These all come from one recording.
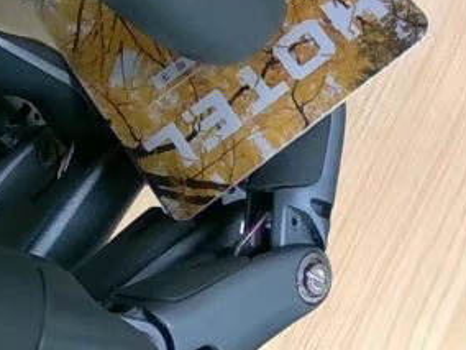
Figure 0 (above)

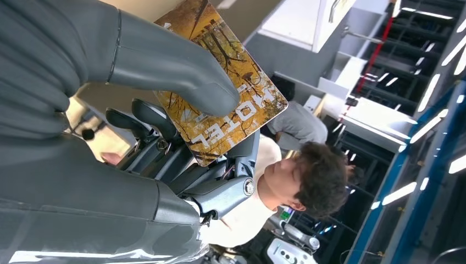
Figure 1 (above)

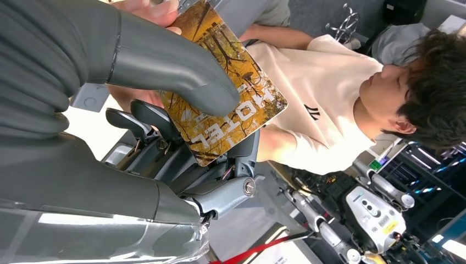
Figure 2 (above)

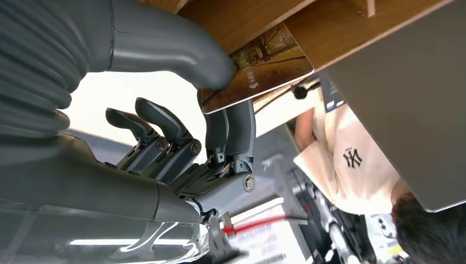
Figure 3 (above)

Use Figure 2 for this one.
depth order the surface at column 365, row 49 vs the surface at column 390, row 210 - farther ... surface at column 365, row 49
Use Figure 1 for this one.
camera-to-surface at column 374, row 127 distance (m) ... 5.76
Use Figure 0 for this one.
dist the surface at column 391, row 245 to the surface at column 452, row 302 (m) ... 0.05
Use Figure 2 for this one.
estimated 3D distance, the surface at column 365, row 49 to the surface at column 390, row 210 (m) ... 1.32
